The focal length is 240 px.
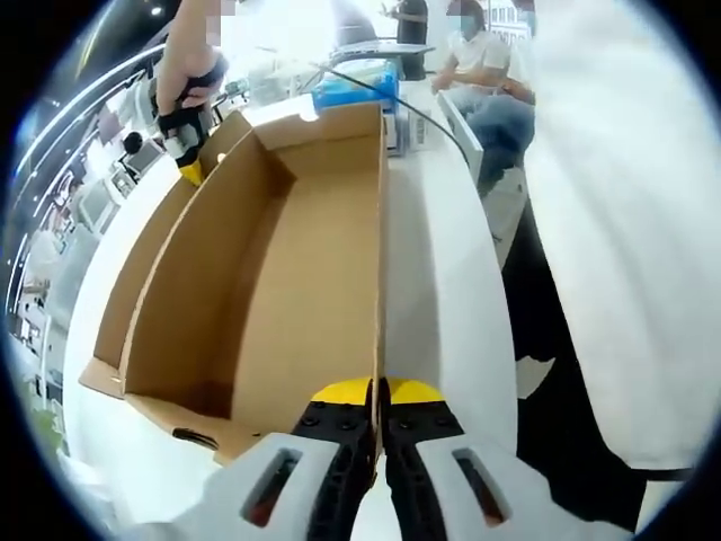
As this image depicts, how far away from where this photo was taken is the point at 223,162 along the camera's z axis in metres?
0.177

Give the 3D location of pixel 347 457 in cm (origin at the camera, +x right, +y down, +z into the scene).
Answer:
(-0.8, 5.5, 5.6)

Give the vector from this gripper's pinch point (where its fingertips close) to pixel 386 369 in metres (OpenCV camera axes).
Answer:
(0.013, 0.017, 0.037)

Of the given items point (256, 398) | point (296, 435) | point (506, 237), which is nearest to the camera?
point (296, 435)

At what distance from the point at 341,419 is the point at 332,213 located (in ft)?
0.663

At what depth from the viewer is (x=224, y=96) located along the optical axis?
2272 millimetres

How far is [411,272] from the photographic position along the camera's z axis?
199mm

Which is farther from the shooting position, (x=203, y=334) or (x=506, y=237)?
(x=506, y=237)

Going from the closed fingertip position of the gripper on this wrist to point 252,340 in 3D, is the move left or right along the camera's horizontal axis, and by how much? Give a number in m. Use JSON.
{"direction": "left", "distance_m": 0.098}

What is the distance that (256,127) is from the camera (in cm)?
21.2

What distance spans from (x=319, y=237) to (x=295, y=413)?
156 mm

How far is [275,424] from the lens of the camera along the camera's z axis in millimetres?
138

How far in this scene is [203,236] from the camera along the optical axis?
0.528ft

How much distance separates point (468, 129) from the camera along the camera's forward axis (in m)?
0.373

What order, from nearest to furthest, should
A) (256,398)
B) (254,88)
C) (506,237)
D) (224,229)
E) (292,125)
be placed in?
(256,398) → (224,229) → (292,125) → (506,237) → (254,88)

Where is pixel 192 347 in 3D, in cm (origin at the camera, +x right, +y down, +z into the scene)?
(-14.5, 5.9, 14.3)

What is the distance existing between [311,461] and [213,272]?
18.4 centimetres

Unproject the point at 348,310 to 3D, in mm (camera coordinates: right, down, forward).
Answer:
(-19, 28, 181)

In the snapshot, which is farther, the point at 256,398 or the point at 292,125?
the point at 292,125

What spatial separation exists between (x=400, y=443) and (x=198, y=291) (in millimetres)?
182

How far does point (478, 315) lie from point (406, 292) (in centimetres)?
6.1

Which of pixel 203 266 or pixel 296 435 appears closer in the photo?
pixel 296 435

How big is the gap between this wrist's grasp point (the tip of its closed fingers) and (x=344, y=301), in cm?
7.0

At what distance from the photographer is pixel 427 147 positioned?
0.293 meters

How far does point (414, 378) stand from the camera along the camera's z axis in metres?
0.156

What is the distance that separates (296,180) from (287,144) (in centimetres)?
5.1

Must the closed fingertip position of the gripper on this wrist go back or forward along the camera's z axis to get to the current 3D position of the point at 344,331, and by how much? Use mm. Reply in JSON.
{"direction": "forward", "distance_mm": 48}
